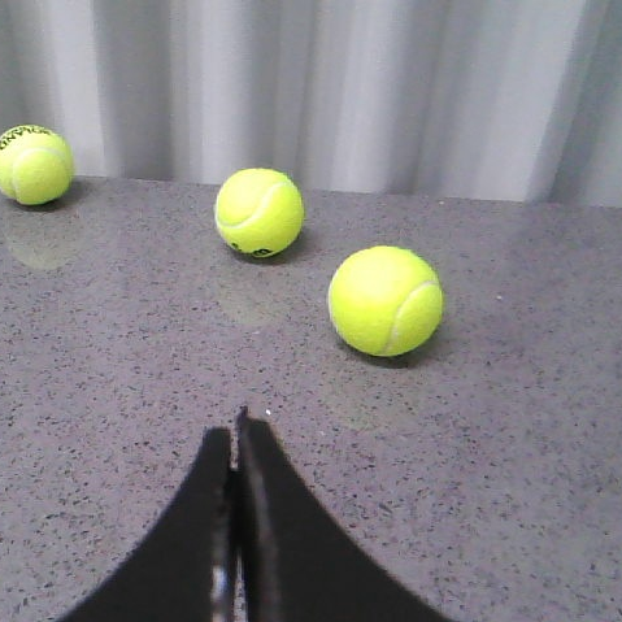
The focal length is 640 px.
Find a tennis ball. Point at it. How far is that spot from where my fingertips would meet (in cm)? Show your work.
Where the fingertips would meet: pixel (243, 472), depth ~ 11.7 cm
Tennis ball: pixel (385, 291), depth ~ 36.1 cm
Forward = object depth - fingertip depth = 36.1 - 11.7 = 24.4 cm
Right of the fingertips ~ 8.6 cm
Down from the fingertips ~ -3.5 cm
Distance = sqrt(forward**2 + right**2 + down**2) = sqrt(24.4**2 + 8.6**2 + (-3.5)**2) = 26.1 cm
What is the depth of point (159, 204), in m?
0.574
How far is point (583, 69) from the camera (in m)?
0.549
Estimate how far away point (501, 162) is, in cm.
59.2
